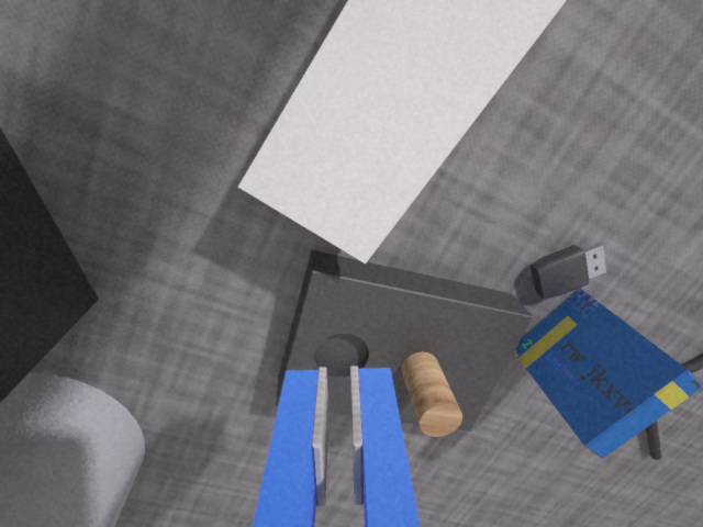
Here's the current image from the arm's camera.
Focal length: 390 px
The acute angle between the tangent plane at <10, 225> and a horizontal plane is 90°.
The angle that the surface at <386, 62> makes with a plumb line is 90°.
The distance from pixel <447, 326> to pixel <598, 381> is 2.3 inches.
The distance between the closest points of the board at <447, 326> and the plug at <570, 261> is 0.4 inches.
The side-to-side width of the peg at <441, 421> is 0.6 inches.
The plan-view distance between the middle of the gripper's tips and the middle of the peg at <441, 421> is 2.1 inches.
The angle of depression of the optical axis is 64°.
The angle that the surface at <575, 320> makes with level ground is 90°.
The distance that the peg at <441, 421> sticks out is 1.1 inches.
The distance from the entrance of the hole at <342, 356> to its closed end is 0.2 inches.
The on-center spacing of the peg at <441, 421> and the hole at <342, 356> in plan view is 1.3 inches.
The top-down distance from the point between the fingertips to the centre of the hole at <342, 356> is 1.2 inches.
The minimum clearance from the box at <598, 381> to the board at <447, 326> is 0.5 inches.
